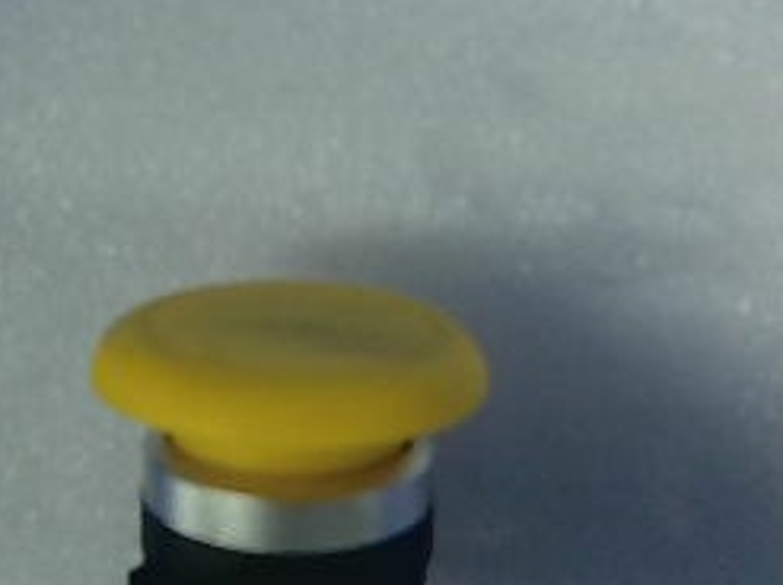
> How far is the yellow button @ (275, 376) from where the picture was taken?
13.7 centimeters
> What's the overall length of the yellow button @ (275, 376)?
3.8 centimeters
